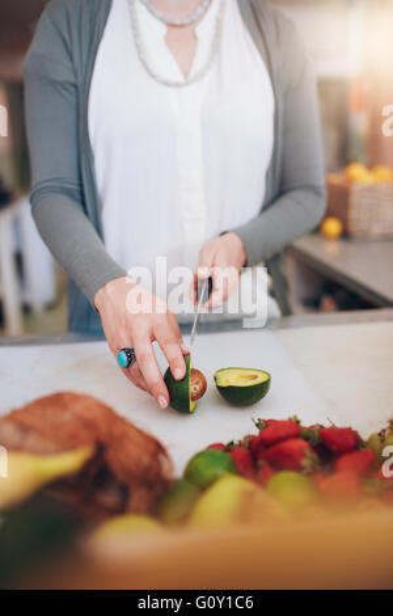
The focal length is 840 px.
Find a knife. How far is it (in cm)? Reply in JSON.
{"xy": [201, 302], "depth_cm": 122.0}
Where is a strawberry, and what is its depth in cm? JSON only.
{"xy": [292, 455], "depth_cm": 91.9}
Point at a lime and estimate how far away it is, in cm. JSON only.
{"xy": [208, 467], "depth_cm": 90.1}
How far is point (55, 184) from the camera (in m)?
1.301
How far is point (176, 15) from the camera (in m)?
1.226
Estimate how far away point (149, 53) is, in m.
1.240
